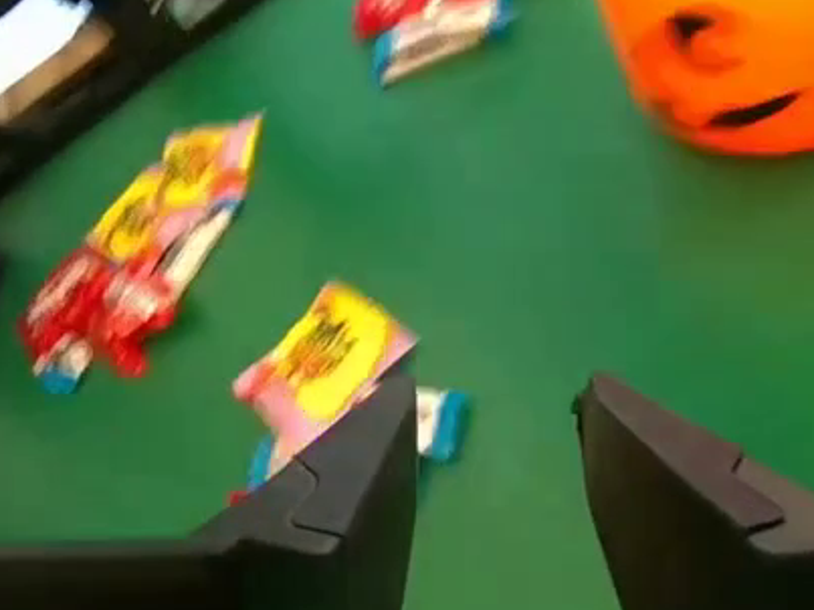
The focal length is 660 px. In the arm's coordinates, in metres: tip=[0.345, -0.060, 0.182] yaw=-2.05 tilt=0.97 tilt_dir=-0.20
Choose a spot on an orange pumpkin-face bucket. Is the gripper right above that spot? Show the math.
Orange pumpkin-face bucket: at (792, 29)
Going straight down, the gripper lands at: (650, 570)
Gap right in the picture ~ 0.088 m
Gap up in the picture ~ 0.160 m
Picture right, in the arm's axes = (cos(yaw), sin(yaw)) = (cos(-2.05), sin(-2.05)) = (-0.461, -0.887)
Picture up, in the arm's axes = (-sin(yaw), cos(yaw)) = (0.887, -0.461)
Move = gap right * picture right + gap up * picture up = 0.088 * (-0.461, -0.887) + 0.160 * (0.887, -0.461) = (0.101, -0.152) m
New position = tip + move = (0.345, -0.060) + (0.101, -0.152) = (0.446, -0.212) m
Length of the move = sqrt(0.101**2 + (-0.152)**2) = 0.182 m
Lined up (within 0.02 m)? 0.182 >= 0.02, so no
